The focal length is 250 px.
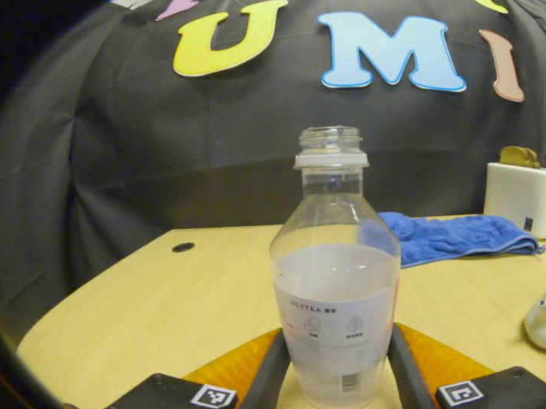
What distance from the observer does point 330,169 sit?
0.097 metres

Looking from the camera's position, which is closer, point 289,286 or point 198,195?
point 289,286

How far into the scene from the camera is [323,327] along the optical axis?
8.9cm

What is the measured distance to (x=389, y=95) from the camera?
47.8 cm

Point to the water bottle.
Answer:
(336, 273)

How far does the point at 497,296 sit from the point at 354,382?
0.252 meters

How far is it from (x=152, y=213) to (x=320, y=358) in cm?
77.1

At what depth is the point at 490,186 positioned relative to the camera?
431 millimetres

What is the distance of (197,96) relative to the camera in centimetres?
59.3

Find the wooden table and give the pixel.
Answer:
[164, 303]

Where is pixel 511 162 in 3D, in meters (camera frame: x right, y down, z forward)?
(0.541, -0.138, 0.355)

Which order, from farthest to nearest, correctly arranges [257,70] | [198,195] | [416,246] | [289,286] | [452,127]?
[198,195] → [257,70] → [452,127] → [416,246] → [289,286]

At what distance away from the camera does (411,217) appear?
1.796 feet

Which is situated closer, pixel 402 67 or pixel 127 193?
pixel 402 67

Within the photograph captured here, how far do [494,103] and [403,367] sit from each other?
730 mm

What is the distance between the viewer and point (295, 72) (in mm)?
519

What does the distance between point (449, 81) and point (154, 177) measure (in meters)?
0.877

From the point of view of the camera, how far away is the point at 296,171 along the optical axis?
0.587 meters

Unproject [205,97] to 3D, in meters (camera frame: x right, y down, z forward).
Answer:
(-0.200, -0.328, 0.590)
